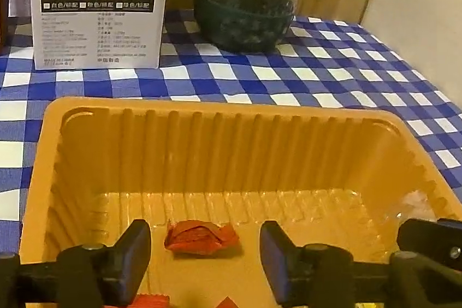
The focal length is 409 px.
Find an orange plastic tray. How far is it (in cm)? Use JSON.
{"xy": [218, 107], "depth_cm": 28.2}
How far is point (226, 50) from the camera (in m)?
0.49
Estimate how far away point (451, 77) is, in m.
0.52
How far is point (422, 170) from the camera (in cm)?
27.2
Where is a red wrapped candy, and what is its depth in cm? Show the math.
Location: (199, 238)
Endpoints: (200, 257), (203, 221)
Span in pixels = √((203 - 200)² + (257 - 221)²) = 36 px
Actual span ≈ 2.3 cm
Depth = focal length · actual span / span in pixels = 409 · 2.3 / 36 = 26.1 cm
